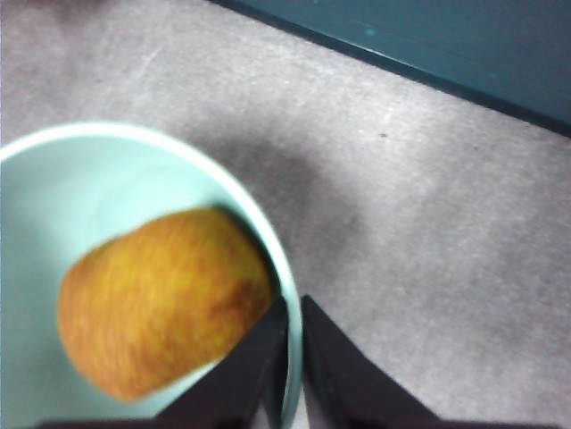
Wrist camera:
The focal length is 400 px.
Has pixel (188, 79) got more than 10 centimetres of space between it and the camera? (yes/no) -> Yes
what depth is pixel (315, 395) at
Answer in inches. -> The camera is 3.8 inches from pixel (315, 395).
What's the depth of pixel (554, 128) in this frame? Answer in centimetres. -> Pixel (554, 128) sits about 14.6 centimetres away.
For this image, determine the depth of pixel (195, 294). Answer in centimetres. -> The camera is 11.0 centimetres from pixel (195, 294).
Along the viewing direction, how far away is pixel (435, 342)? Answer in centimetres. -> Looks like 14.5 centimetres.
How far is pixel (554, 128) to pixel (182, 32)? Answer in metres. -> Around 0.155 metres, point to point.
